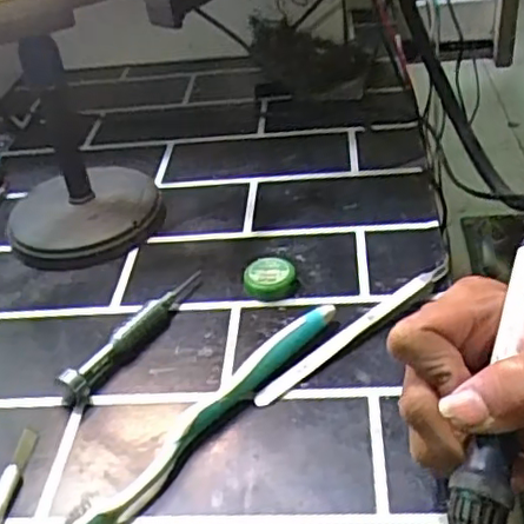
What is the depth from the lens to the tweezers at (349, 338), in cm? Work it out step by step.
Edge pixels: (255, 405), (448, 263)
True size across the view ≈ 13.0 cm
Apparent size = sqrt((448 - 255)^2 + (405 - 263)^2) = 240 px
Focal length ≈ 730 px
Distance from the camera = focal length * true size / apparent size = 730 * 13.0 / 240 = 39.5 cm
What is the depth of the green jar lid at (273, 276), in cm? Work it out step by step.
Edge pixels: (242, 278), (296, 278)
True size across the view ≈ 3.2 cm
Apparent size = 296 - 242 = 54 px
Distance from the camera = focal length * true size / apparent size = 730 * 3.2 / 54 = 43.3 cm
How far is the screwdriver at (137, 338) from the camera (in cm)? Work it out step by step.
Edge pixels: (63, 402), (200, 270)
True size across the view ≈ 10.7 cm
Apparent size = sqrt((200 - 63)^2 + (402 - 270)^2) = 190 px
Distance from the camera = focal length * true size / apparent size = 730 * 10.7 / 190 = 41.1 cm
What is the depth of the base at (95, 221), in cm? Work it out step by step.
Edge pixels: (7, 238), (161, 196)
True size across the view ≈ 11.2 cm
Apparent size = sqrt((161 - 7)^2 + (238 - 196)^2) = 160 px
Distance from the camera = focal length * true size / apparent size = 730 * 11.2 / 160 = 51.1 cm
